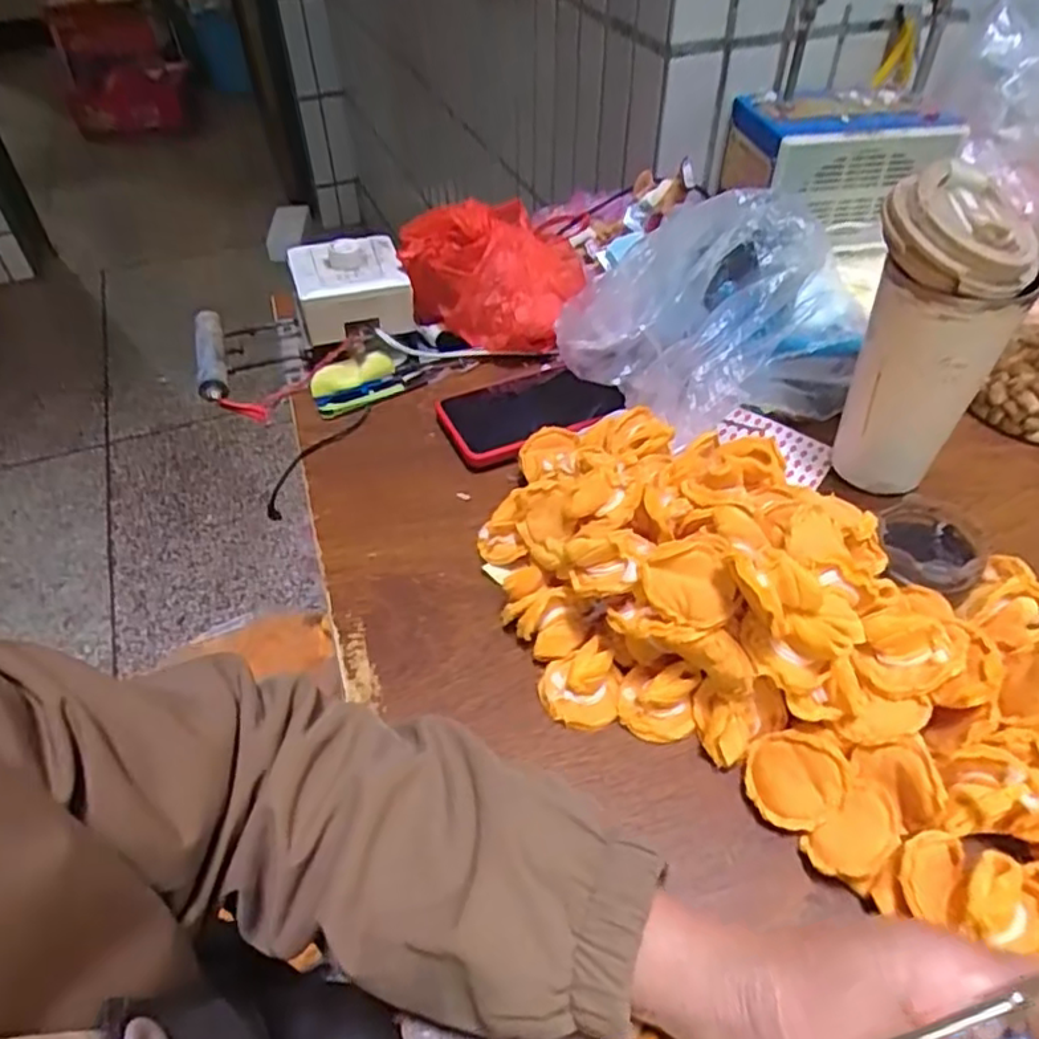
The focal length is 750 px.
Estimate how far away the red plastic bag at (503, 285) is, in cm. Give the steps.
Edges: (407, 275), (585, 275)
Real size ≈ 15.1 cm
Size in pixels = 585 − 407 = 178 px
Depth = focal length × real size ÷ size in pixels = 750 × 15.1 ÷ 178 = 63.6 cm
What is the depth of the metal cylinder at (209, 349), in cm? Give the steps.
Edges: (208, 310), (214, 401)
Real size ≈ 7.8 cm
Size in pixels = √((214 − 208)² + (401 − 310)²) = 91 px
Depth = focal length × real size ÷ size in pixels = 750 × 7.8 ÷ 91 = 64.3 cm
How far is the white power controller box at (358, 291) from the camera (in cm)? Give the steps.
Edges: (295, 299), (410, 280)
Real size ≈ 9.5 cm
Size in pixels = √((410 − 295)² + (299 − 280)²) = 117 px
Depth = focal length × real size ÷ size in pixels = 750 × 9.5 ÷ 117 = 60.9 cm
